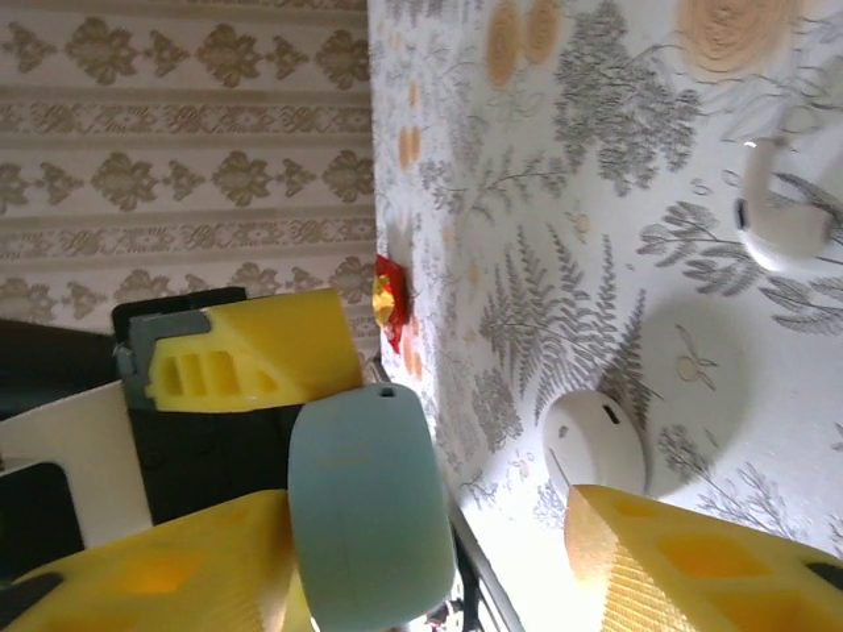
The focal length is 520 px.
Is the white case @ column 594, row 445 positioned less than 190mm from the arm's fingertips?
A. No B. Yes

B

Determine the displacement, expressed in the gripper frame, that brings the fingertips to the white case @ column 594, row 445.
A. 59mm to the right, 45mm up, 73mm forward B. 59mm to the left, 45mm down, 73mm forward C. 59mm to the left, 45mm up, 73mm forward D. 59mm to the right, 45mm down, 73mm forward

D

